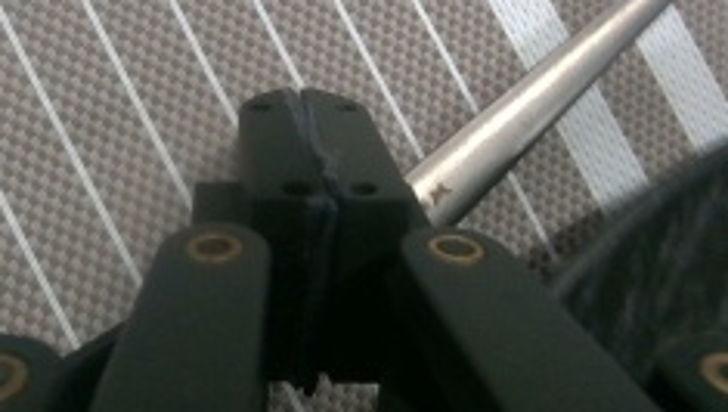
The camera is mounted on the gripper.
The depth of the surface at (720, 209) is 10.4 cm.
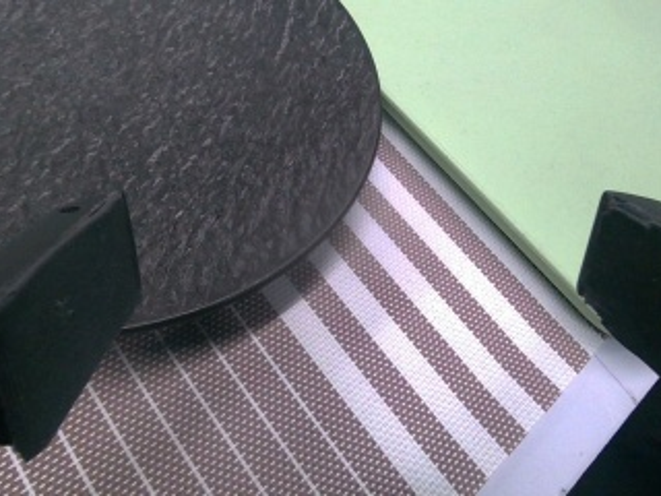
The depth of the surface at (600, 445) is 16.5 cm.
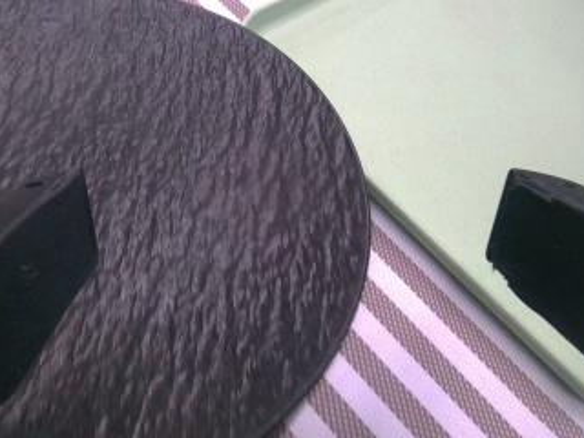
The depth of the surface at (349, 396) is 15.3 cm.
